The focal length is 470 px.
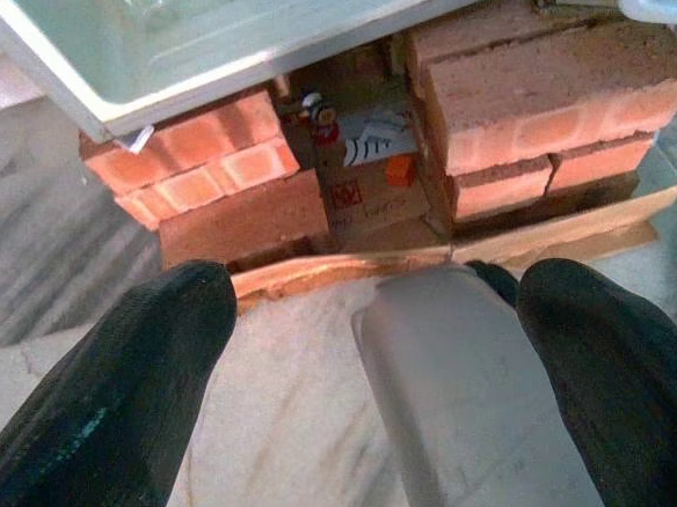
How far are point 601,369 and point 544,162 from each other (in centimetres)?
40.9

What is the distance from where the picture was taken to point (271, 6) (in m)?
0.43

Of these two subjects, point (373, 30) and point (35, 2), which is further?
point (373, 30)

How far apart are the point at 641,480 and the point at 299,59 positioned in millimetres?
424

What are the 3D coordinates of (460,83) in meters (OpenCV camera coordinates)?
(0.107, -0.150, 0.417)

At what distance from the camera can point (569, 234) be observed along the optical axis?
0.49 m

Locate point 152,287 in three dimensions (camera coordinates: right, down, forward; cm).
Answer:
(-3.1, 0.6, 7.9)

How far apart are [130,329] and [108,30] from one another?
45.3 cm

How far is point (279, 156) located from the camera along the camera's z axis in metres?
0.54

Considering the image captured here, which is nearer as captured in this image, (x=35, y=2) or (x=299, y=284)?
(x=35, y=2)

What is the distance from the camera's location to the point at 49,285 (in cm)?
66.1

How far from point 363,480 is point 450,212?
0.28m

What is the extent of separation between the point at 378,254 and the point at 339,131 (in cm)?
24.4

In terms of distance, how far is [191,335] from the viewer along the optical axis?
8.1cm

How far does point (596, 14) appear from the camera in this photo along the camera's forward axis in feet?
1.37

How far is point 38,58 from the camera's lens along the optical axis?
1.192 feet

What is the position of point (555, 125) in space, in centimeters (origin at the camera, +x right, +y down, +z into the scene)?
(18.6, -11.0, 40.4)

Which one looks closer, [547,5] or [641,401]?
[641,401]

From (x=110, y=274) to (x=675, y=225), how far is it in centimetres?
69.3

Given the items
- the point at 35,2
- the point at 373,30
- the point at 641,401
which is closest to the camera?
the point at 641,401

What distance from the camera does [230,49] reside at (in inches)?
16.62

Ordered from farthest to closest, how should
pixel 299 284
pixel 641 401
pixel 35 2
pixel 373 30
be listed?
1. pixel 299 284
2. pixel 373 30
3. pixel 35 2
4. pixel 641 401

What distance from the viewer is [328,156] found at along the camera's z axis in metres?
0.64
